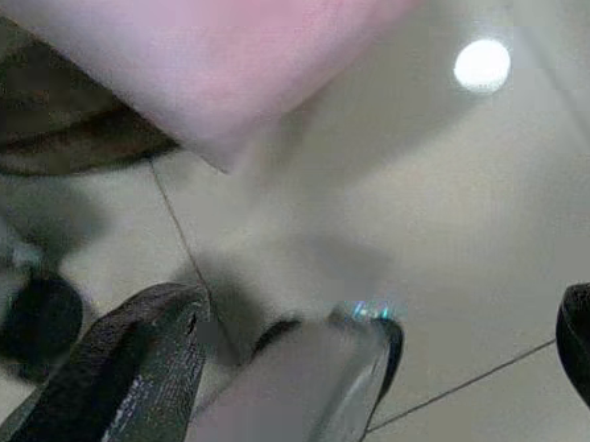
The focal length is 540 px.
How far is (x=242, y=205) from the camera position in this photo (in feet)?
2.389

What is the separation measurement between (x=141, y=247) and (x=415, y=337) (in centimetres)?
38.9

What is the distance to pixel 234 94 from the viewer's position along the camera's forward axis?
1.269 feet

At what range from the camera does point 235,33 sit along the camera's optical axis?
14.02 inches

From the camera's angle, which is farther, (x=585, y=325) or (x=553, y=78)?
(x=553, y=78)

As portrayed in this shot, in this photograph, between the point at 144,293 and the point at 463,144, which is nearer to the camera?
the point at 144,293

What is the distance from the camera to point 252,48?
0.368m

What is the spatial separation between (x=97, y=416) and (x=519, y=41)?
752 millimetres

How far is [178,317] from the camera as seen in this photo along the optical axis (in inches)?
3.33

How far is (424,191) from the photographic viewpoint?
0.686m

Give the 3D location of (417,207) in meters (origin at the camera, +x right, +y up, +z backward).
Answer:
(0.159, 0.016, -0.684)

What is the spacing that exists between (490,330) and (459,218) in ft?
0.480

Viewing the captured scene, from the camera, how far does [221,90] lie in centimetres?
37.9

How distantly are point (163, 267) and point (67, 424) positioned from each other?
2.297 feet

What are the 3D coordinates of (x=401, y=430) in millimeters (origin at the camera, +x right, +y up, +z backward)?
(132, -260, -639)

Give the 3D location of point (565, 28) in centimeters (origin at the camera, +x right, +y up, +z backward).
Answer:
(35.3, 25.2, -68.3)

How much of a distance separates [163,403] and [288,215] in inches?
24.90

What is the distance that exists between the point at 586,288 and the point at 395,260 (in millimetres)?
592

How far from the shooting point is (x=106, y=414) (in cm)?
6.4

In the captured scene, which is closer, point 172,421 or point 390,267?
point 172,421

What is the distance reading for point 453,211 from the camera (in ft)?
2.212
